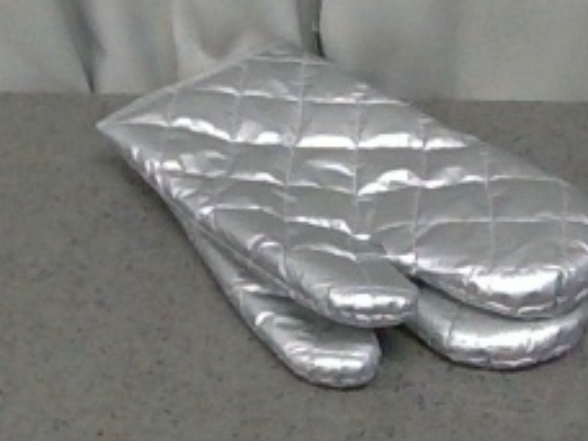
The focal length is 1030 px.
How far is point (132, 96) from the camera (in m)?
0.684
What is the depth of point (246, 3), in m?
0.646
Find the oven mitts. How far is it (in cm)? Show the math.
Location: (370, 220)
Endpoints: (107, 117), (569, 347)
Size in the image = sqrt((569 - 107)^2 + (347 - 117)^2) = 516 px
Physical size ≈ 27.9 cm
Distance from the camera = focal length * physical size / size in the image = 1030 * 27.9 / 516 = 55.7 cm
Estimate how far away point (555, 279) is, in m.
0.470
